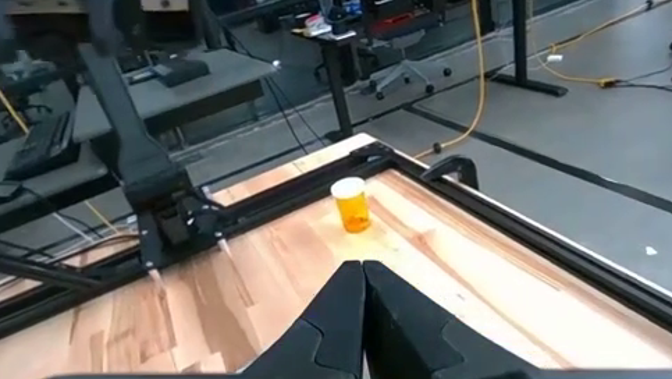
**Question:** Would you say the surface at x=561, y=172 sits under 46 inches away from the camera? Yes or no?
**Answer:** No

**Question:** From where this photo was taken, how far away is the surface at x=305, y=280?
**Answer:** About 569 millimeters.

